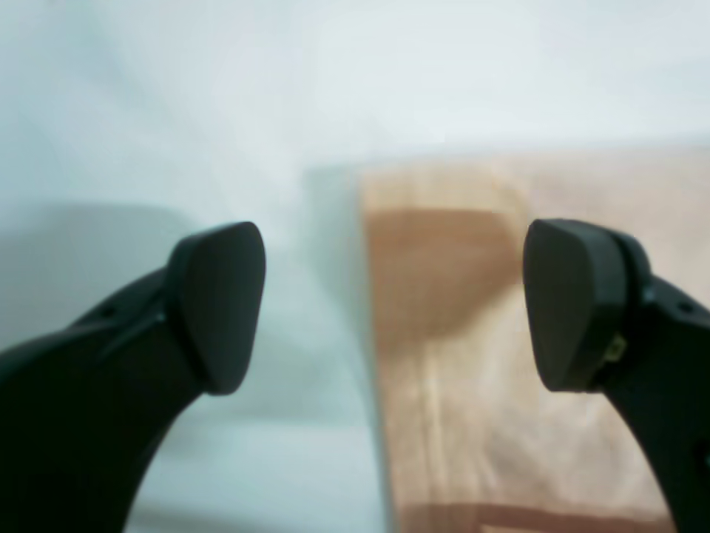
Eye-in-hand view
Operator: In this picture, how far from the camera is point (607, 488)? Tell me briefly.
Robot: The camera is 134 mm from point (607, 488).
Operator: Find how much deeper point (262, 434) is than point (629, 146) in this image. Tell me briefly.
Robot: It's 43 mm farther away.
Operator: I'd like the distance from the camera to point (484, 302). Tell me briefly.
Robot: Somewhere near 139 mm.
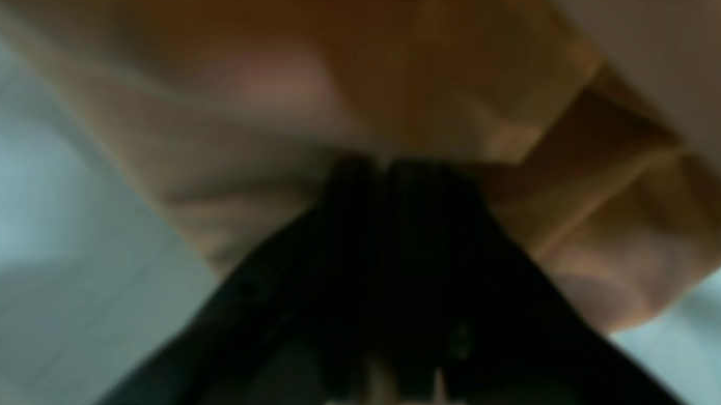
Operator: In this picture, how far from the camera is point (10, 343)? Tell me briefly.
Robot: The camera is 114 mm from point (10, 343).
Operator: I'd like the distance from the camera to point (71, 260). Tell me briefly.
Robot: Somewhere near 115 mm.
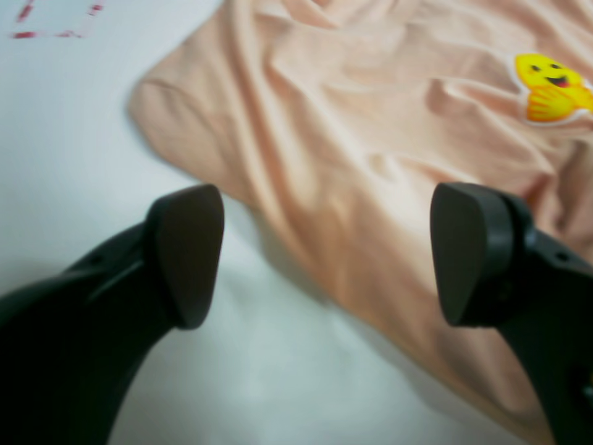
Operator: In this picture, how far from the camera is point (351, 292)? Tell me briefly.
Robot: The camera is 173 mm from point (351, 292).
Operator: I'd like the distance from the camera to point (474, 199). Tell me briefly.
Robot: Somewhere near 73 mm.
